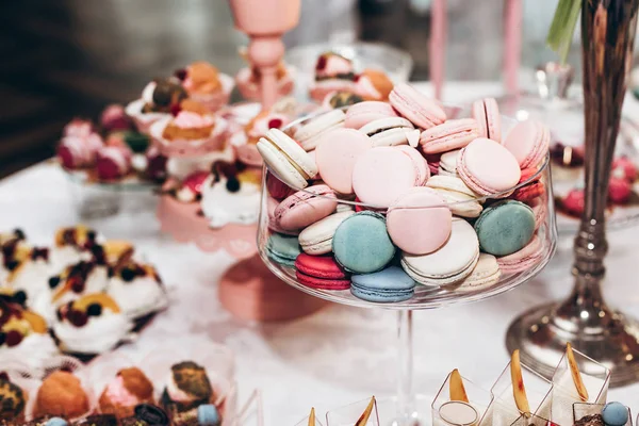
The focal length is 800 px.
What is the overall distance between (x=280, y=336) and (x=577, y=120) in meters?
0.67

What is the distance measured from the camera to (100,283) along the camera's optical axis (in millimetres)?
1239

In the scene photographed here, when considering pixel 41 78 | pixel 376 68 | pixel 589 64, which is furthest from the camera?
pixel 41 78

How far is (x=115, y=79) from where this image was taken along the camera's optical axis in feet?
14.3

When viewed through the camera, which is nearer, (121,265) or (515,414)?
(515,414)

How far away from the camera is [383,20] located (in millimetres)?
4785

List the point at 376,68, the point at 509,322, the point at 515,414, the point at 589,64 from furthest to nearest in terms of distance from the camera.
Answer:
the point at 376,68
the point at 509,322
the point at 589,64
the point at 515,414

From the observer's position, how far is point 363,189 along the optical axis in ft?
2.71

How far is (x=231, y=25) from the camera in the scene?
514cm

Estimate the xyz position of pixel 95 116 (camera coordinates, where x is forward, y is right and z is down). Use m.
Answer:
(3.96, -1.11, -0.48)

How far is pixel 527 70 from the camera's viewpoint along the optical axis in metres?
3.13

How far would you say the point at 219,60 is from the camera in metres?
4.54

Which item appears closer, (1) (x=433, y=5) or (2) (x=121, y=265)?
(2) (x=121, y=265)

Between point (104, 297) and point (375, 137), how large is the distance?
1.77 feet

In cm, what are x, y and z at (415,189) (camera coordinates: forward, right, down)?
(79, 10, -2)

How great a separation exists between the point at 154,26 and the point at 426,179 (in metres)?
4.60

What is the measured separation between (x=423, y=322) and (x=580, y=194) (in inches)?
13.3

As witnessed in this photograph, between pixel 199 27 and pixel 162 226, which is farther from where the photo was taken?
pixel 199 27

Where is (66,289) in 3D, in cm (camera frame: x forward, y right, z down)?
(122, -39, 12)

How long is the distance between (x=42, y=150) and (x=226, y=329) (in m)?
2.73

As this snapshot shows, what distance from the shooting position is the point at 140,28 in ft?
16.8

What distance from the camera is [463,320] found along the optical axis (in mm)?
1257

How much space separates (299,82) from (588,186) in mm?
753
